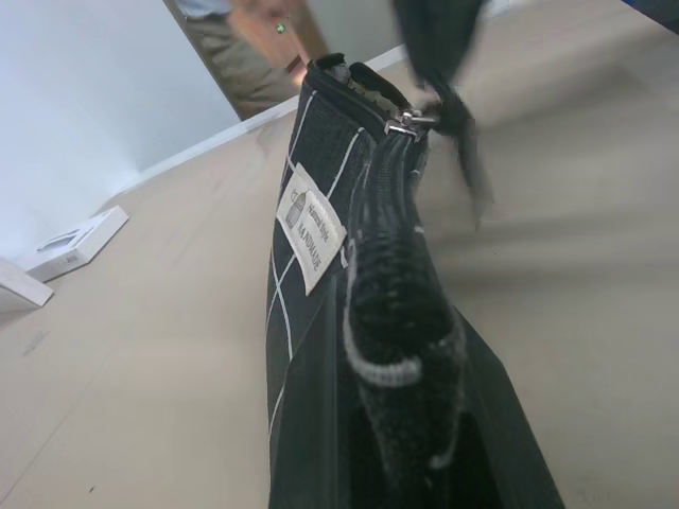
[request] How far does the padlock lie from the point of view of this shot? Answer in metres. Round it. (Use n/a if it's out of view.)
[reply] n/a
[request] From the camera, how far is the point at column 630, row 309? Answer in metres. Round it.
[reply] 0.13 m.
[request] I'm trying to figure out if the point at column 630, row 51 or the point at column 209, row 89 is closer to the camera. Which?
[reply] The point at column 630, row 51.
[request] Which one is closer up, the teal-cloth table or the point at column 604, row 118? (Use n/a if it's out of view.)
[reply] n/a
